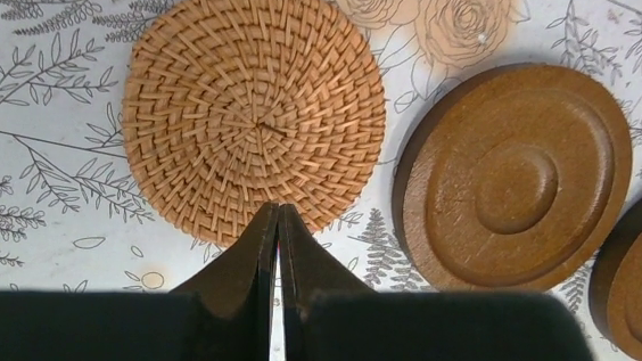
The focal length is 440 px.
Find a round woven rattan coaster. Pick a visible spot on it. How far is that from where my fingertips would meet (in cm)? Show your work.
Where the fingertips would meet: pixel (276, 213), depth: about 14.9 cm
Round woven rattan coaster: pixel (253, 105), depth: about 15.8 cm
Forward = object depth - fingertip depth = 15.8 - 14.9 = 0.9 cm
Right of the fingertips: about -0.8 cm
Down from the fingertips: about -3.7 cm
Straight-line distance = sqrt(forward^2 + right^2 + down^2) = sqrt(0.9^2 + (-0.8)^2 + (-3.7)^2) = 3.9 cm
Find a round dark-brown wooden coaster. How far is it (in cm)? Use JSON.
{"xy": [513, 173], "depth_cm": 18.9}
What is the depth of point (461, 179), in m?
0.18
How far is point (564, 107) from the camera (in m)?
0.18
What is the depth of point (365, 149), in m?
0.17
